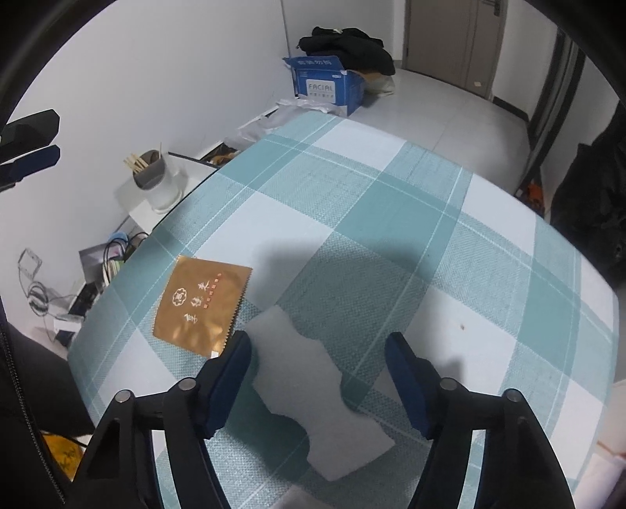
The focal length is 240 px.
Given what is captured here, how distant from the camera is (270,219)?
0.165 m

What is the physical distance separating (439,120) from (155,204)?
4.494 ft

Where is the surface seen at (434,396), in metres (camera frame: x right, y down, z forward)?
(0.039, 0.042, 0.066)

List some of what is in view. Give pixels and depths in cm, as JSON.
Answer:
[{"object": "gold foil wrapper", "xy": [201, 303], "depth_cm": 13.5}, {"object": "checked tablecloth", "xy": [383, 219], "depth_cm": 15.8}]

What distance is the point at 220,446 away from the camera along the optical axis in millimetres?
100

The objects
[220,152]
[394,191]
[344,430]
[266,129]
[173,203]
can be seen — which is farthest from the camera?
[220,152]

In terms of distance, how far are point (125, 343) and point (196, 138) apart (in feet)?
2.890

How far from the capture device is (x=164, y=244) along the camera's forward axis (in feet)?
0.537

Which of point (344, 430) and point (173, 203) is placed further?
point (173, 203)

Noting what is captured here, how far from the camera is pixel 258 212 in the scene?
169 millimetres

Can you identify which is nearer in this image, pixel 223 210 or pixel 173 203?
pixel 223 210

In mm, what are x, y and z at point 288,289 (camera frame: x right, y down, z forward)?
(-18, 10, 140)

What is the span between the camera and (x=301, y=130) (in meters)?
0.218

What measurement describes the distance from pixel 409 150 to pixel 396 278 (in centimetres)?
13.2

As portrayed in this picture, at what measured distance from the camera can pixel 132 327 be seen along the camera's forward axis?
0.134 meters

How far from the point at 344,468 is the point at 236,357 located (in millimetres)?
76

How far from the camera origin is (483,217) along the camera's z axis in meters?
0.153

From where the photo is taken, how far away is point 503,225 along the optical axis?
0.488 feet
